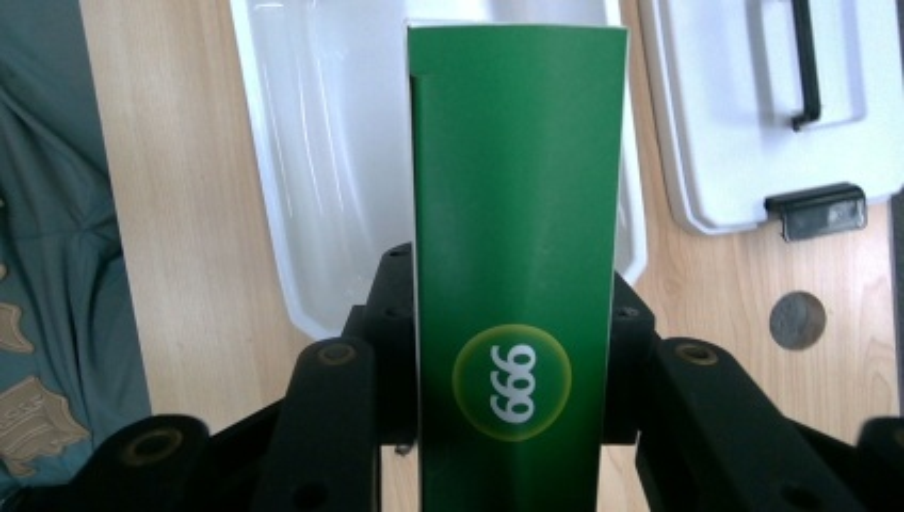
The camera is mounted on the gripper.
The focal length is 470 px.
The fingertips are 9.4 in off the tabletop.
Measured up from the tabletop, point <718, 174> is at 1.1 in.
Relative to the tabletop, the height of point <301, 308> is 5.0 in.
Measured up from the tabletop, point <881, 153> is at 1.1 in.
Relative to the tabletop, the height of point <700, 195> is 1.0 in.
